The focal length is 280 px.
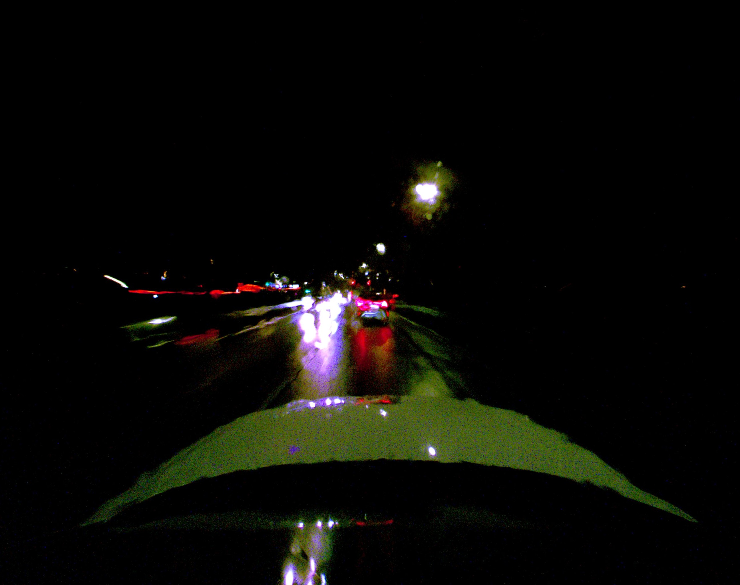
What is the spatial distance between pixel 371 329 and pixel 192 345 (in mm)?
9508

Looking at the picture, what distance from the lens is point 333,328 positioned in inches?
459

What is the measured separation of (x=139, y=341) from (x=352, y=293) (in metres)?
30.4

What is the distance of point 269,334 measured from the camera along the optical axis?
10.2 metres

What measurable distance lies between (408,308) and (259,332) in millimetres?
16203

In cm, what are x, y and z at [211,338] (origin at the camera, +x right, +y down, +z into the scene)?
(-283, 81, 478)

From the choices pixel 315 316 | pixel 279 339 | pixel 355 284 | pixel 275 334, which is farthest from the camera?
pixel 355 284

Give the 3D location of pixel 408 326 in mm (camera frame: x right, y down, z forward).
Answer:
(1452, 1521, 12054)

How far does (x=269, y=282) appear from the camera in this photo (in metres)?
42.7

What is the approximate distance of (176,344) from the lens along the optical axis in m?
3.89

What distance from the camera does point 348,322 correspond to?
43.2 ft

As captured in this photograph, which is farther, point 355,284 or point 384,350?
point 355,284

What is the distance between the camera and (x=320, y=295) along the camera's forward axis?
2137cm

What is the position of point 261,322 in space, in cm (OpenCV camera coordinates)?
(-571, 157, 1388)

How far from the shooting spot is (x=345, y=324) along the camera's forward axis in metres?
13.1

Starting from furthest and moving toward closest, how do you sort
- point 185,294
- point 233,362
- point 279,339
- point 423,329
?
point 185,294 → point 423,329 → point 279,339 → point 233,362

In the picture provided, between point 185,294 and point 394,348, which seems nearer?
point 394,348

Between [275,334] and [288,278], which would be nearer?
[275,334]

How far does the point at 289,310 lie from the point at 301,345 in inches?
601

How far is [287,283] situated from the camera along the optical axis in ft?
83.6

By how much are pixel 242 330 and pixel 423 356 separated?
825cm

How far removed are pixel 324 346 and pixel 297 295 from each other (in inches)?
1841

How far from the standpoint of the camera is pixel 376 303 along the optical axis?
1337 centimetres
